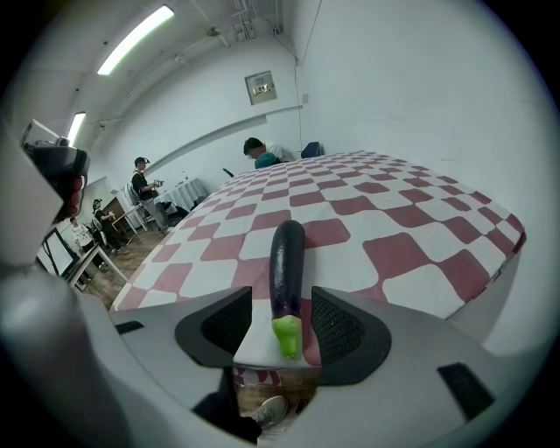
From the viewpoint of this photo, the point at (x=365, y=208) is 9.3 inches away.
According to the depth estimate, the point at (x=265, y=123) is 83.0 inches from the camera.
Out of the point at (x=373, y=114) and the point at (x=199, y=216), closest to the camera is the point at (x=199, y=216).
